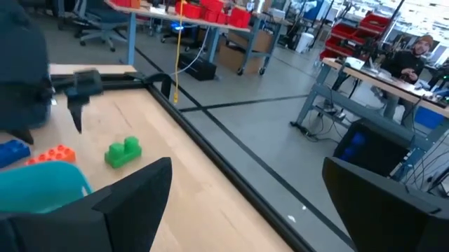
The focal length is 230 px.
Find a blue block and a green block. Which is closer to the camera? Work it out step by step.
Blue block: pixel (15, 150), depth ≈ 37.2 cm
Green block: pixel (122, 153), depth ≈ 42.3 cm
Depths: 37.2 < 42.3
Answer: blue block
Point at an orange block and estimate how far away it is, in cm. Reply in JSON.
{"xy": [59, 153], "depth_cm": 39.0}
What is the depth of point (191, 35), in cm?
465.0
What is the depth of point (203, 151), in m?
0.531
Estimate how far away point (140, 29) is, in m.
4.688
